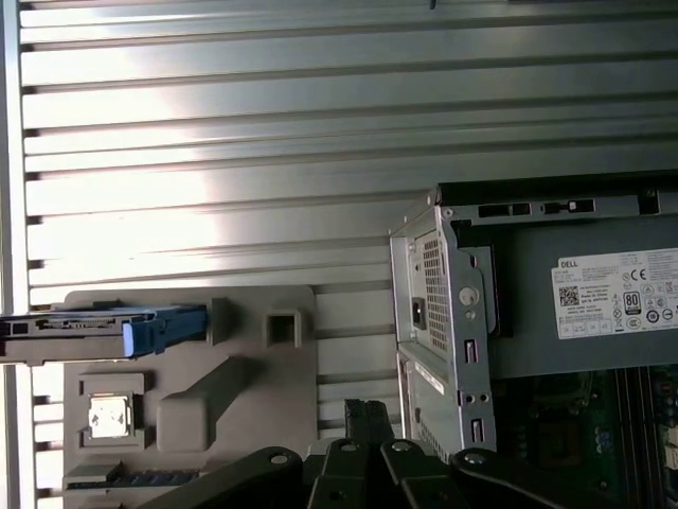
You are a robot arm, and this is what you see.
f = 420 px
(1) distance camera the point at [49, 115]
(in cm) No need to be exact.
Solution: Estimated at 38 centimetres.
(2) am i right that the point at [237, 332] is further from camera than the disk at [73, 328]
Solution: Yep
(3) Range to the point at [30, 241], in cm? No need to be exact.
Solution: 37 centimetres.
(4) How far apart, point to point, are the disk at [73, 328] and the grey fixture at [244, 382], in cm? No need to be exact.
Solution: That's roughly 17 centimetres.
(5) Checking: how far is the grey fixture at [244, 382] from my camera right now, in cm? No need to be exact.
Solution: Approximately 36 centimetres.
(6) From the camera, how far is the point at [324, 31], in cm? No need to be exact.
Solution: Roughly 39 centimetres from the viewpoint.
